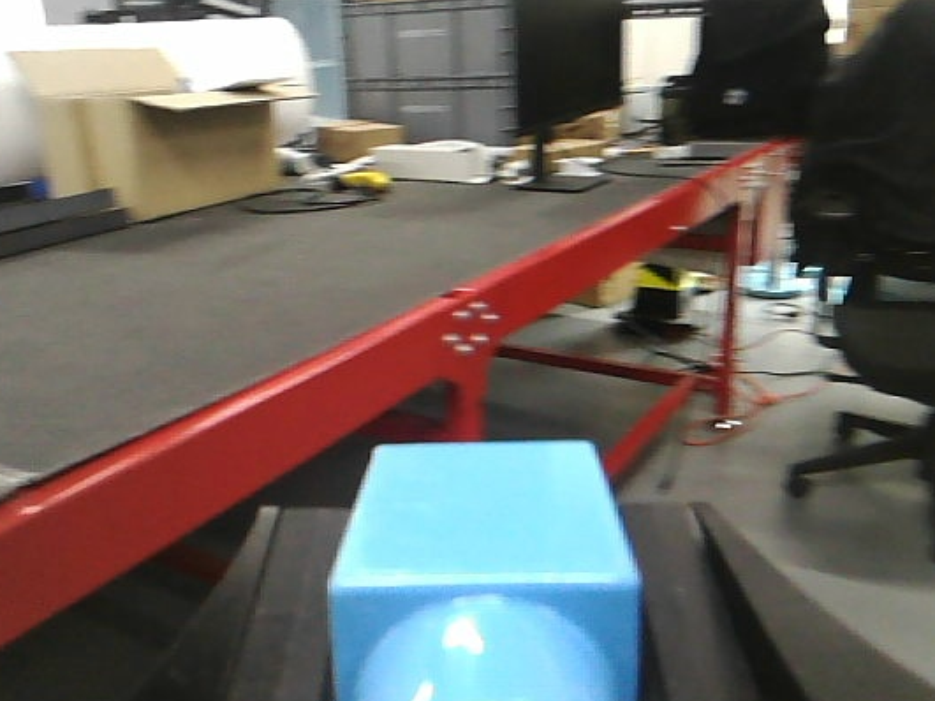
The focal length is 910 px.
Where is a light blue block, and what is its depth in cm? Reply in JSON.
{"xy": [490, 539], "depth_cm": 9.7}
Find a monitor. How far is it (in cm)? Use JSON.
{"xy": [569, 44], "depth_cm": 190.0}
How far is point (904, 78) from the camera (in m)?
2.017
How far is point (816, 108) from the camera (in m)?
2.112
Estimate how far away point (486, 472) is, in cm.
11.1
